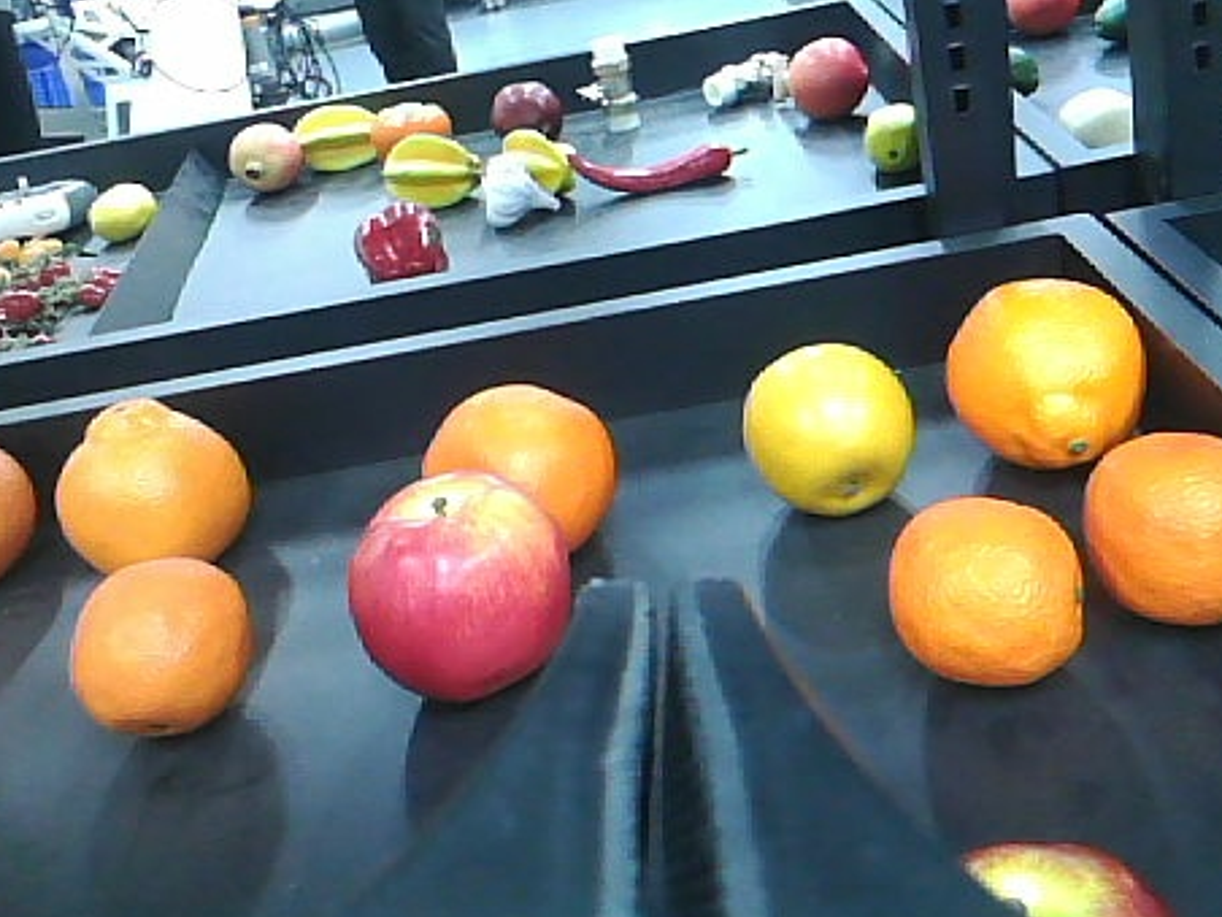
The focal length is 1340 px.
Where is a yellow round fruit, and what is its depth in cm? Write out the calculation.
Pixel: (828, 415)
Endpoints: (744, 430), (915, 430)
Size in pixels = 915 - 744 = 171 px
True size ≈ 8.2 cm
Distance from the camera = focal length · true size / size in pixels = 1340 · 8.2 / 171 = 64.3 cm
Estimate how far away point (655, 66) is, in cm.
153.9
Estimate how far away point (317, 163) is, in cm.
151.0
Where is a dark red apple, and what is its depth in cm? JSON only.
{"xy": [1080, 894], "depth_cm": 33.8}
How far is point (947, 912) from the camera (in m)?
0.07
